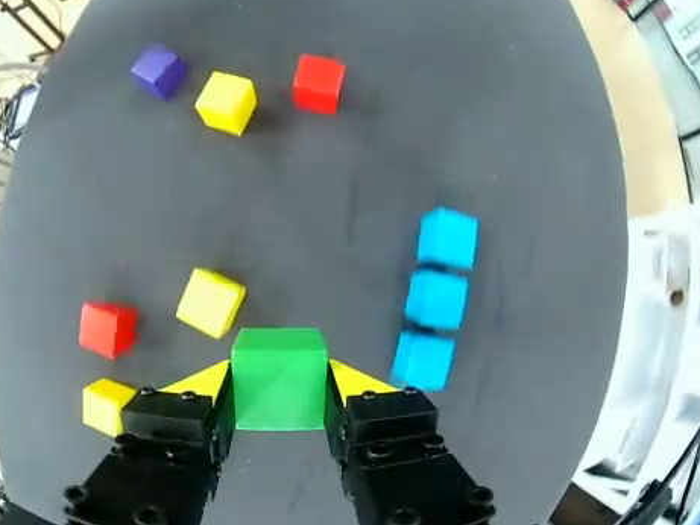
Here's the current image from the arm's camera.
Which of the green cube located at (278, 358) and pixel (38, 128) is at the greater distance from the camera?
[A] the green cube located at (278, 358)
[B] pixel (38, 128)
B

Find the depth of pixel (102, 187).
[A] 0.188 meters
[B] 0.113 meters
A

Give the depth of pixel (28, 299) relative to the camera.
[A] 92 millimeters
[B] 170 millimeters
B

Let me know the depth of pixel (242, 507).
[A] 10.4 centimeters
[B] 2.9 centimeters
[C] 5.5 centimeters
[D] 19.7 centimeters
D

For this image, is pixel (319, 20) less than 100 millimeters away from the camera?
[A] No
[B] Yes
A

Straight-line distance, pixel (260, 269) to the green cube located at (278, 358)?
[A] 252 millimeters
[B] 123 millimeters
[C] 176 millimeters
B

